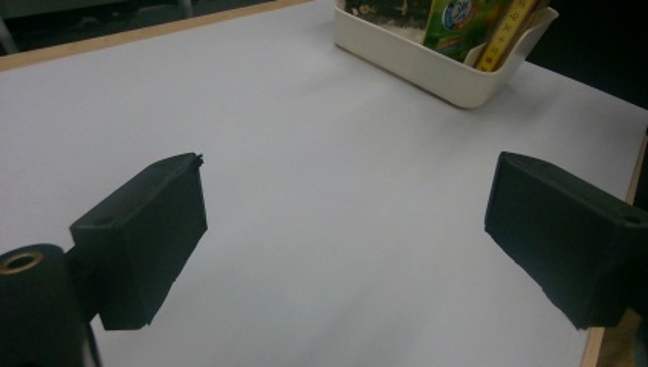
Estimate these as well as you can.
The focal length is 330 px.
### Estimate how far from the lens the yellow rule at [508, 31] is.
327 mm.

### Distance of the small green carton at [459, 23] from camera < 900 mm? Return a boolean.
True

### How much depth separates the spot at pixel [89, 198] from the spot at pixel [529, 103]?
185 mm.

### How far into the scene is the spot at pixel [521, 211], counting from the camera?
80 mm.

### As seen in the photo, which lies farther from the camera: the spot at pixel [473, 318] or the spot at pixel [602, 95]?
The spot at pixel [602, 95].

